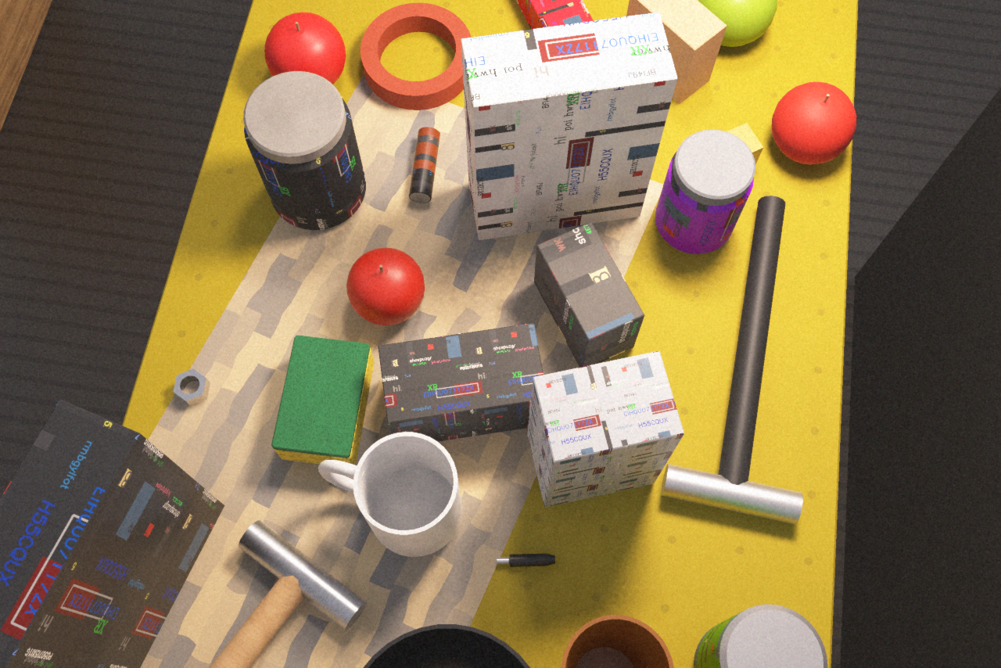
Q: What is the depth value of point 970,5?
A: approximately 209.0 centimetres
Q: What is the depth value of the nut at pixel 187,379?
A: approximately 88.3 centimetres
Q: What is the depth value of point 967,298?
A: approximately 132.9 centimetres
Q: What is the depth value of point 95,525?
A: approximately 63.7 centimetres
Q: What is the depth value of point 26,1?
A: approximately 199.2 centimetres
